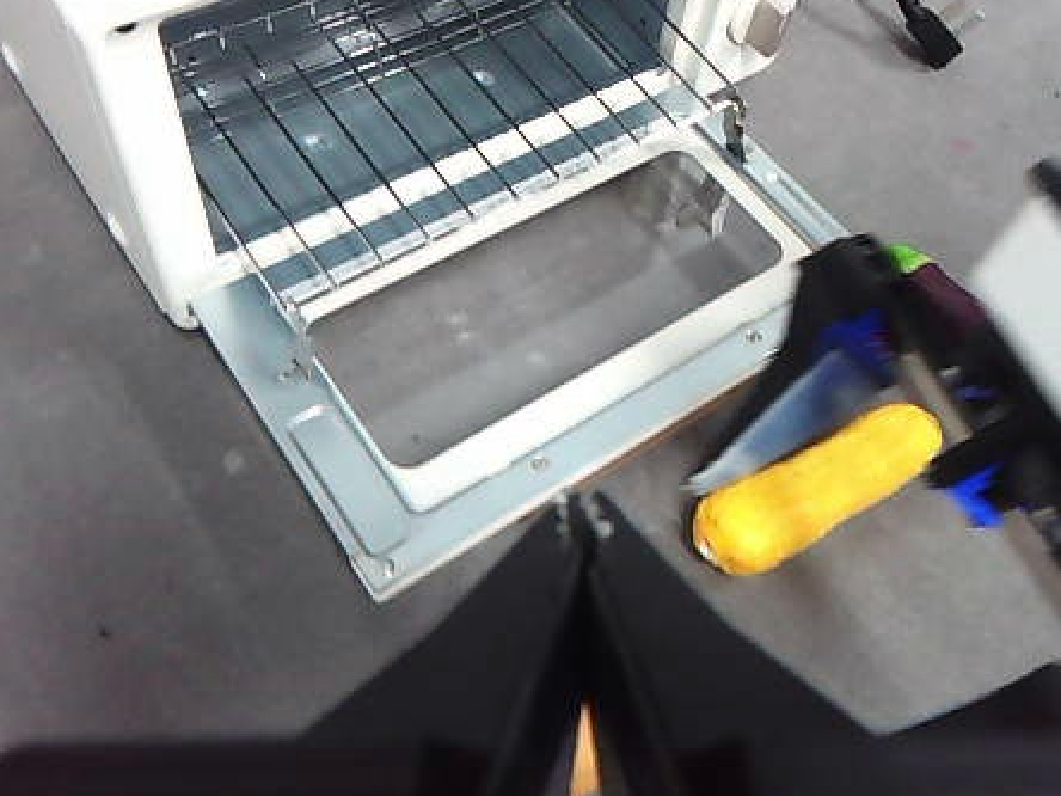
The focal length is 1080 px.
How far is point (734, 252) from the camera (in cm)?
58.1
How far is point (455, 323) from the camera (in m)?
0.535
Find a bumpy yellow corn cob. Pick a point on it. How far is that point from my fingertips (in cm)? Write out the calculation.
Where the fingertips would meet: pixel (590, 570), depth ≈ 12.3 cm
Bumpy yellow corn cob: pixel (758, 522), depth ≈ 45.1 cm
Forward = object depth − fingertip depth = 45.1 − 12.3 = 32.8 cm
Right of the fingertips ≈ 7.2 cm
Down from the fingertips ≈ 5.9 cm
Total distance = √(forward² + right² + down²) = √(32.8² + 7.2² + 5.9²) = 34.1 cm
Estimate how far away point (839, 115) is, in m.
0.652
